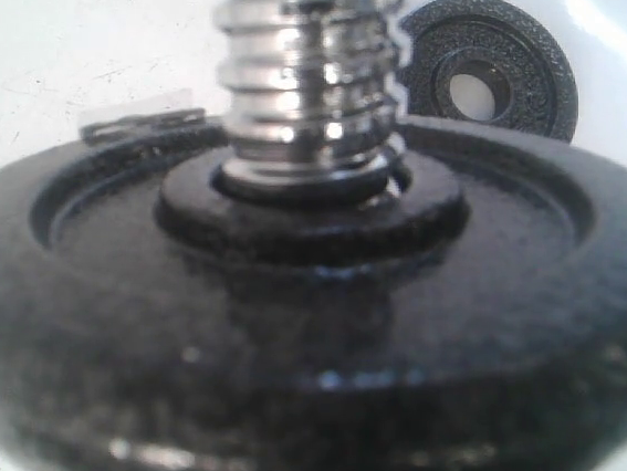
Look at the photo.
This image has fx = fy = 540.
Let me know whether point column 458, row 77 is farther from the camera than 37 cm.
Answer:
no
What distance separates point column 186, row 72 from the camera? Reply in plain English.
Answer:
Point column 186, row 72 has a depth from the camera of 25.1 cm.
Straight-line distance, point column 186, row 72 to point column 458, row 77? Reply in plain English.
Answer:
The 3D distance between point column 186, row 72 and point column 458, row 77 comes to 12.2 cm.
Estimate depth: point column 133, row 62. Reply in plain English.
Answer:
Along the camera's viewing axis, point column 133, row 62 is 24.9 cm out.
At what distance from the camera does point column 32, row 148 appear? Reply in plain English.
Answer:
Point column 32, row 148 sits 23.5 cm from the camera.
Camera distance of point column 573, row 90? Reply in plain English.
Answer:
Measured from the camera, point column 573, row 90 is 23.3 cm away.
